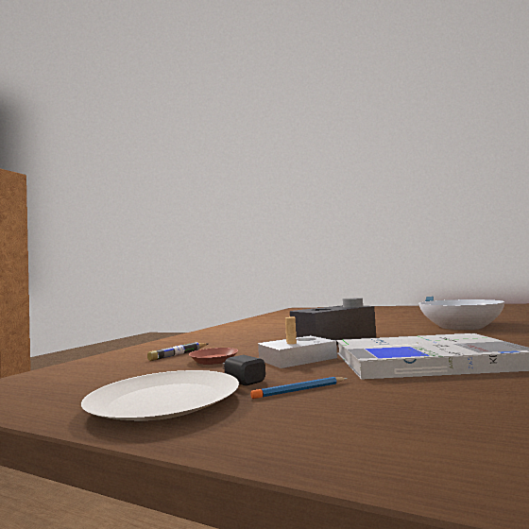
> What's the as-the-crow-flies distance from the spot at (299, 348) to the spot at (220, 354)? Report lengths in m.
0.130
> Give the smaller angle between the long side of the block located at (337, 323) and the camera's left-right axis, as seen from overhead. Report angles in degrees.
31
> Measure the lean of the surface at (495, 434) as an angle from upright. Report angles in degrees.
90
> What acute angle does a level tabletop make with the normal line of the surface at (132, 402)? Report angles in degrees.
90
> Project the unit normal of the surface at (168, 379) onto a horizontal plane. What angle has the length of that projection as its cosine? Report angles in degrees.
65
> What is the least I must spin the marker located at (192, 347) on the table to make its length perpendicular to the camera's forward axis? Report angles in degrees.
49
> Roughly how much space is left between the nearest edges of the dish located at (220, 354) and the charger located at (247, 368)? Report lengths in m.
0.052
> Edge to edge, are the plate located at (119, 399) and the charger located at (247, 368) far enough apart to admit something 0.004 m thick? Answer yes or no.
yes
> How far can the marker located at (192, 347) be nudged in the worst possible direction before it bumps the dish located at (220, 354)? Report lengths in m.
0.043
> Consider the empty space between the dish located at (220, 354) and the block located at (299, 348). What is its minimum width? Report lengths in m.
0.029
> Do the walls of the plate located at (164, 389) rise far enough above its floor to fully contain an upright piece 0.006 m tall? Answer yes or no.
yes
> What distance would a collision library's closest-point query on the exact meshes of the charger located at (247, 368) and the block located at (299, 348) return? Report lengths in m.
0.044
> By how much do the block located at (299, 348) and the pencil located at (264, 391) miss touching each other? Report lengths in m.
0.083
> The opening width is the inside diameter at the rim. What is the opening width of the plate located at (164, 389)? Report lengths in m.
0.129
